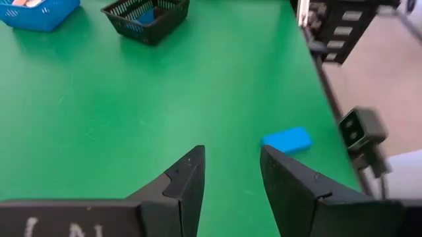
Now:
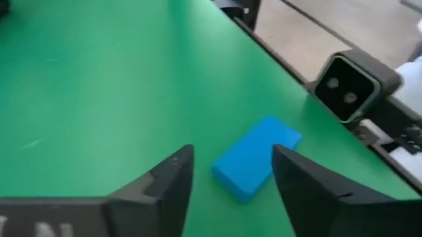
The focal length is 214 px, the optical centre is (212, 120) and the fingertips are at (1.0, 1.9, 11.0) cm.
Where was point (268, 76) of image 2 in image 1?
[317, 104]
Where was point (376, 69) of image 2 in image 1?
[371, 125]
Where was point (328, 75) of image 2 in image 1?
[348, 118]
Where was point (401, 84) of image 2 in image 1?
[384, 139]
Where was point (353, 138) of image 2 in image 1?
[346, 159]
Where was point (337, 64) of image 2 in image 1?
[353, 114]
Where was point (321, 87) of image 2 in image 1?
[342, 124]
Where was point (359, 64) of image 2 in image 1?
[362, 119]
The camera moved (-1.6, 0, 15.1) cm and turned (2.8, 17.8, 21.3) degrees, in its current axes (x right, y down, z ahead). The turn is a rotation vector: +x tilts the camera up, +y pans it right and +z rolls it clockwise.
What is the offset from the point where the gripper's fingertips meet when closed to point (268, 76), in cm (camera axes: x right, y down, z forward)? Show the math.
In image 1: (317, 104)
Lens distortion: small
With the camera's turn undone = (317, 104) rotated by (-2.8, -17.8, -21.3) degrees = (235, 93)
Parallax in x = 235 - 268 = -33 px
Pixels from centre = 235 - 212 = 23 px
Depth = (focal length · move right - pixels from centre · move ahead) / parallax = (214 · (-1.6) - 23 · 15.1) / (-33) = (-342.4 - 347.3) / (-33) = -689.7 / (-33) = 20.9 cm
Right of the camera = (x - centre x) · depth / focal length = (268 - 212) · 20.9 / 214 = 5.5 cm
Down from the camera = (y - centre y) · depth / focal length = (76 - 120) · 20.9 / 214 = -4.3 cm
From the fingertips = (right, down, depth) - fingertips = (5.5, -4.3, 20.9) - (1.0, 1.9, 11.0) = (4.5, -6.2, 9.9) cm
Is that point where the fingertips would close? no
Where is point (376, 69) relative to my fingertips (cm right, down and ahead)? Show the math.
In image 1: (371, 125)
Lens distortion: small
With the camera's turn undone = (371, 125) rotated by (-2.8, -17.8, -21.3) degrees = (280, 96)
Parallax in x = 280 - 376 = -96 px
Pixels from centre = 280 - 212 = 68 px
Depth = (focal length · move right - pixels from centre · move ahead) / parallax = (214 · (-1.6) - 68 · 15.1) / (-96) = (-342.4 - 1026.8) / (-96) = -1369.2 / (-96) = 14.3 cm
Right of the camera = (x - centre x) · depth / focal length = (376 - 212) · 14.3 / 214 = 11.0 cm
Down from the camera = (y - centre y) · depth / focal length = (69 - 120) · 14.3 / 214 = -3.4 cm
From the fingertips = (right, down, depth) - fingertips = (11.0, -3.4, 14.3) - (1.0, 1.9, 11.0) = (10.0, -5.3, 3.3) cm
Is that point where the fingertips would close? no
